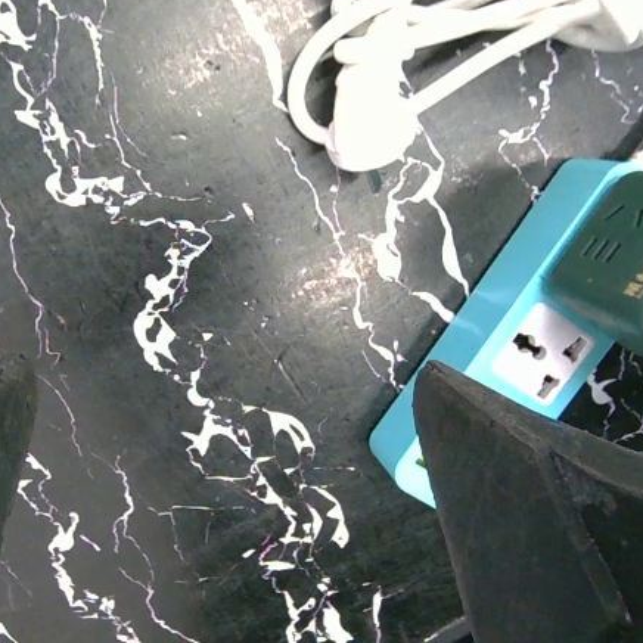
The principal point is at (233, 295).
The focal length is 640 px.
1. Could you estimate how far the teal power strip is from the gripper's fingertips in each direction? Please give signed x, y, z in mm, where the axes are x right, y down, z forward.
(100, 4, 109)
